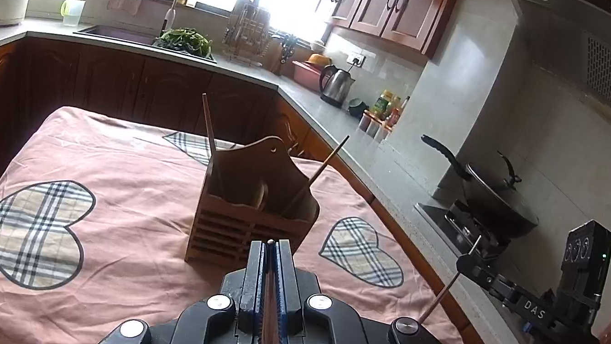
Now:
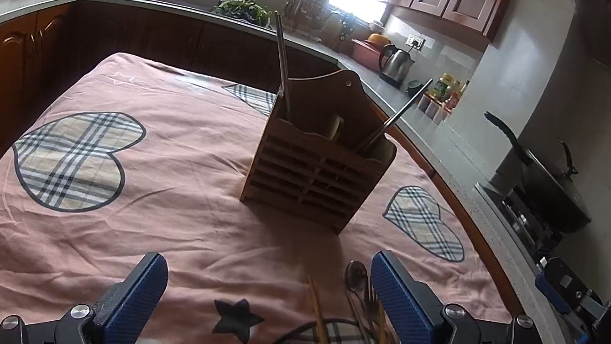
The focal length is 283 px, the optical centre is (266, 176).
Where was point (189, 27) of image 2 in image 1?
[131, 62]
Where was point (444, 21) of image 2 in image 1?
[383, 40]
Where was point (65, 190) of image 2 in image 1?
[34, 268]
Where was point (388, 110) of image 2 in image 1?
[327, 137]
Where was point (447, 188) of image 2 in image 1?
[386, 213]
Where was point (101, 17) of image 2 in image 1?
[47, 54]
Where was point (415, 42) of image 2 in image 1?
[356, 60]
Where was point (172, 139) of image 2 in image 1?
[119, 204]
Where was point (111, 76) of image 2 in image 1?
[58, 136]
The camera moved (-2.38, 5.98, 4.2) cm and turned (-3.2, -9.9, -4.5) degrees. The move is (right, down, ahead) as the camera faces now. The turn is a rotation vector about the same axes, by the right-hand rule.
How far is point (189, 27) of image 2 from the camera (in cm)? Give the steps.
Same point in image 1: (131, 62)
Lens distortion: too large to triangulate
Estimated depth: about 119.5 cm
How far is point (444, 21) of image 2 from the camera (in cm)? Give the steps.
Same point in image 1: (383, 40)
Lens distortion: too large to triangulate
Estimated depth: about 102.4 cm
